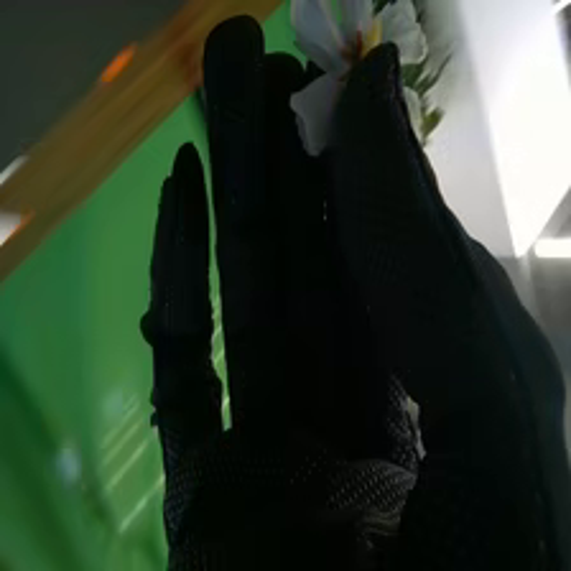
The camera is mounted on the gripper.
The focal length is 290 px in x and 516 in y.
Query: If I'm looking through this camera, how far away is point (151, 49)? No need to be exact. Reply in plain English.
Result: 236 millimetres from the camera.
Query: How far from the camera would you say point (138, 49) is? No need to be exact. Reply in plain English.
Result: Its depth is about 226 millimetres.
